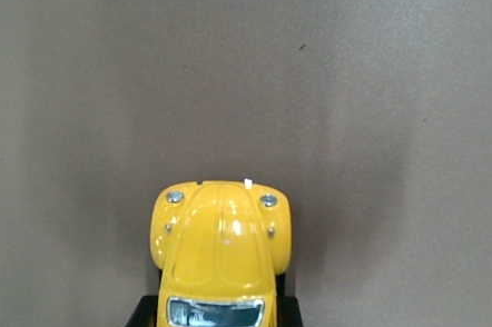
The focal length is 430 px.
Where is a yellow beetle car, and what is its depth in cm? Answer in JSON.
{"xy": [220, 234], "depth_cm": 13.4}
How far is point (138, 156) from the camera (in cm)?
15.3
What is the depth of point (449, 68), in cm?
13.9
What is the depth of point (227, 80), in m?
0.15
